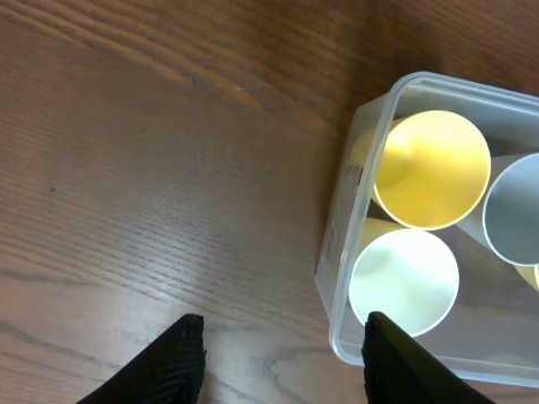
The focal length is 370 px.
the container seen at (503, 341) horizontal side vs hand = right
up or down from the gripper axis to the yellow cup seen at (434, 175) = down
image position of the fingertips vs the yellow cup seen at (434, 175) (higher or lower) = lower
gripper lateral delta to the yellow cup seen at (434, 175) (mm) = 119 right
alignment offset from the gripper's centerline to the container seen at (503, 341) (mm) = 228 right, 212 down
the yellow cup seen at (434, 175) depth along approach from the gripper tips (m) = 0.186
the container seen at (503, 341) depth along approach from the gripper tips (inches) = 7.6
